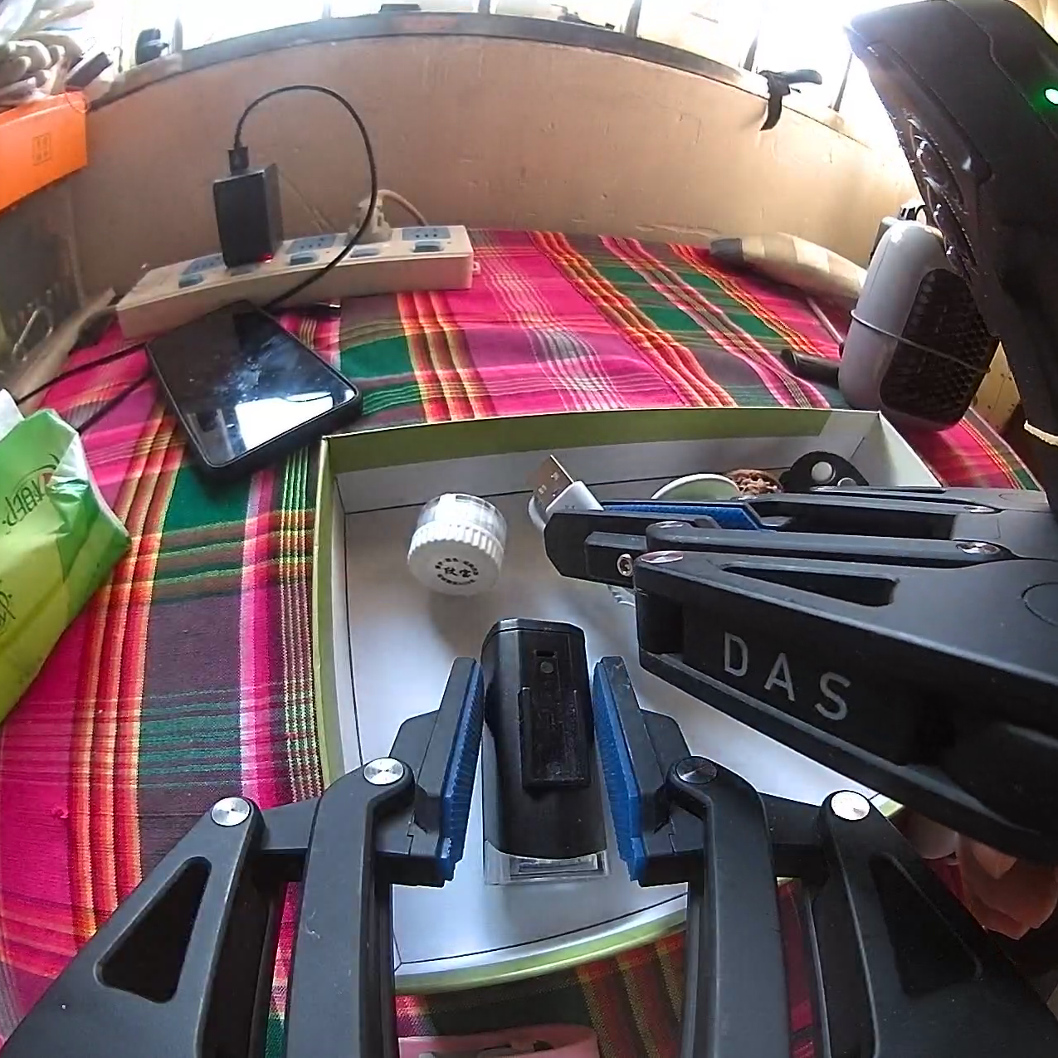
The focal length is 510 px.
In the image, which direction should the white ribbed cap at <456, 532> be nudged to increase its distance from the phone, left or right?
right
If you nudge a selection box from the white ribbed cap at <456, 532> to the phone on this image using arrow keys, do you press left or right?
left
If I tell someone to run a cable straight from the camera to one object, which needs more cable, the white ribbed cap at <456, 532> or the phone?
the phone
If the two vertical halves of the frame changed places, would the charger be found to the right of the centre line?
yes
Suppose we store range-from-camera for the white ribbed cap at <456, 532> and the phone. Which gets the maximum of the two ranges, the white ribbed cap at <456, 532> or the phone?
the phone
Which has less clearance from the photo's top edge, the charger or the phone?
the charger
